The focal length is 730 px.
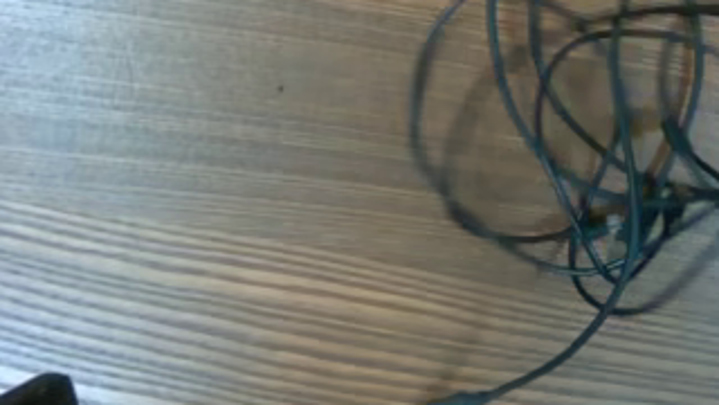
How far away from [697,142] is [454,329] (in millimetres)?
160

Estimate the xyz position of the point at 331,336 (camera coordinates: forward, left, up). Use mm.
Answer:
(375, 13, -67)

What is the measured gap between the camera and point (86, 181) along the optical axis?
0.358 meters

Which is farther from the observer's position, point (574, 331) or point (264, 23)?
point (574, 331)

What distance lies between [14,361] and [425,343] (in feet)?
0.654

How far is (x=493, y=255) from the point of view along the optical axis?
0.371 m

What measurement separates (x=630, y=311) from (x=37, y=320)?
29.8 cm

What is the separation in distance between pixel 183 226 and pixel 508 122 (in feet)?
0.550

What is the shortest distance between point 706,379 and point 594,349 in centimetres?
6.8

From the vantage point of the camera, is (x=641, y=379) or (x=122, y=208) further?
(x=641, y=379)

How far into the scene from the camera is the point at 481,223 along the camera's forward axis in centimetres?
36.8

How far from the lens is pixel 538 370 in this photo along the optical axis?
1.252ft

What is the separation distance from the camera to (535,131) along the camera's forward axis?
362 mm

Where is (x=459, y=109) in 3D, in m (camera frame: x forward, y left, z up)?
(0.359, -0.050, 0.046)

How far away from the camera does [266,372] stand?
376mm

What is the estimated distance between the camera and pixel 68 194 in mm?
359

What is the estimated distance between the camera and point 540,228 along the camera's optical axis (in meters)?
0.370

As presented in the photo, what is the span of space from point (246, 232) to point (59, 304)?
9.5cm

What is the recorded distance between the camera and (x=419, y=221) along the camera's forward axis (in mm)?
367

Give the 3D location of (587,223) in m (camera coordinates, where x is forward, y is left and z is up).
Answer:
(0.370, -0.119, -0.011)

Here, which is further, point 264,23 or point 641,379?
point 641,379
